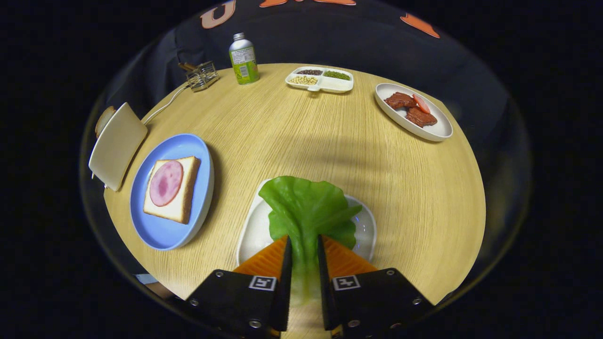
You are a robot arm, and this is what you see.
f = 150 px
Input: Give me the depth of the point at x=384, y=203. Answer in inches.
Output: 6.9 inches
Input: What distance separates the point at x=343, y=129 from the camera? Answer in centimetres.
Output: 23.3 centimetres
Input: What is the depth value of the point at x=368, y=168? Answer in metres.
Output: 0.198 metres
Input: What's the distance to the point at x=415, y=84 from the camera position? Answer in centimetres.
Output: 37.3 centimetres
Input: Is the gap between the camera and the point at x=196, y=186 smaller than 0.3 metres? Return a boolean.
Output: True
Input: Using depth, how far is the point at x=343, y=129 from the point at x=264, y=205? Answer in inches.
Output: 7.0 inches
